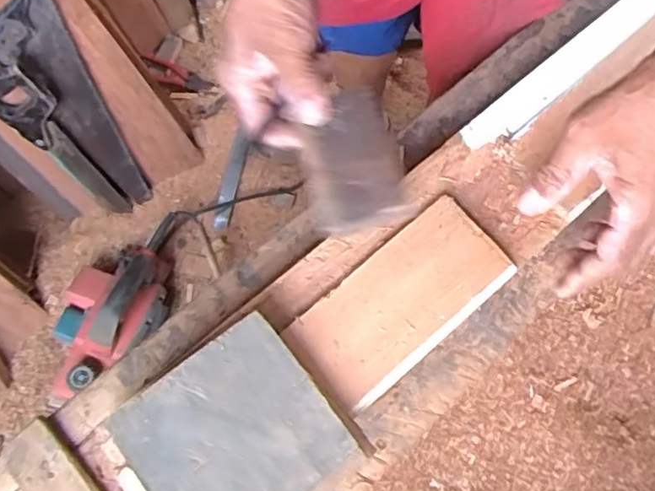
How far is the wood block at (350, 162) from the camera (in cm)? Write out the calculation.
Edge pixels: (335, 94), (368, 230)
Physical size ≈ 9.3 cm
Size in the image = √((368 - 335)² + (230 - 94)²) = 140 px
Focal length ≈ 590 px
Distance = focal length × physical size / size in the image = 590 × 9.3 / 140 = 39.2 cm
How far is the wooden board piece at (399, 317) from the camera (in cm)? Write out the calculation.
Edge pixels: (315, 377), (480, 227)
Physical size ≈ 15.1 cm
Size in the image = √((480 - 315)² + (377 - 227)²) = 223 px
Distance = focal length × physical size / size in the image = 590 × 15.1 / 223 = 40.0 cm
